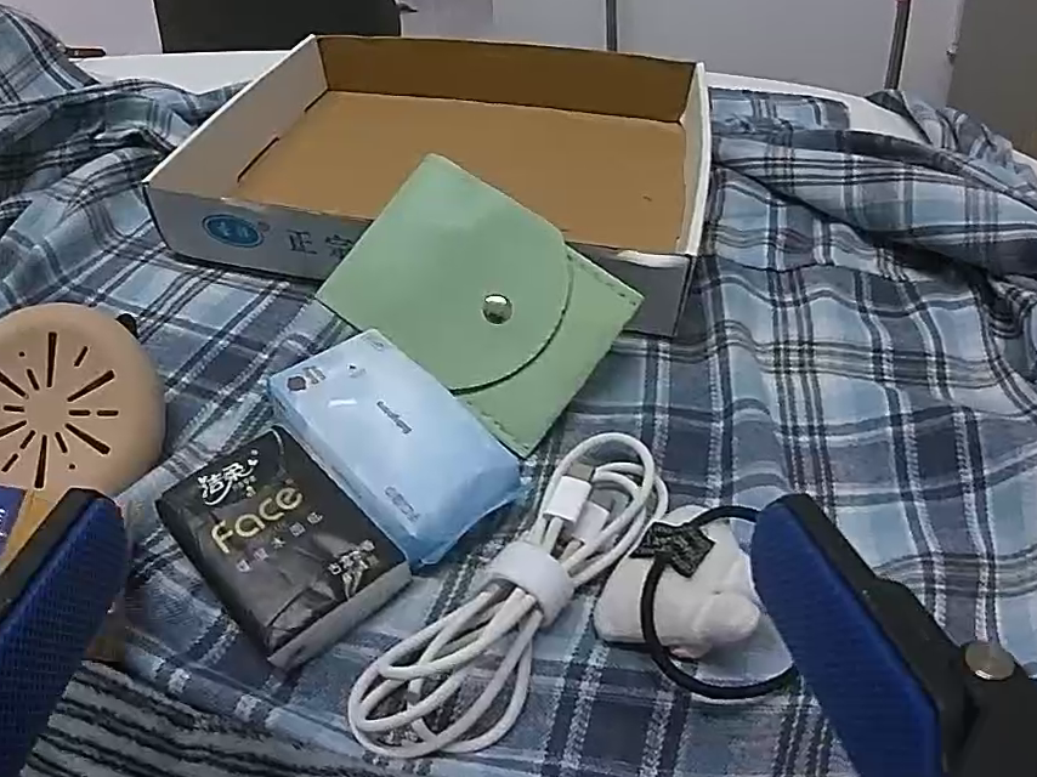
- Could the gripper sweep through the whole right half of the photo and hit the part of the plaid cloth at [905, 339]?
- Yes
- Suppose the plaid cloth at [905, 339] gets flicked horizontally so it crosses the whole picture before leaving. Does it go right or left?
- Left
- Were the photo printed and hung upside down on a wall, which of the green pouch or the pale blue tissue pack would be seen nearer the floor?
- The green pouch
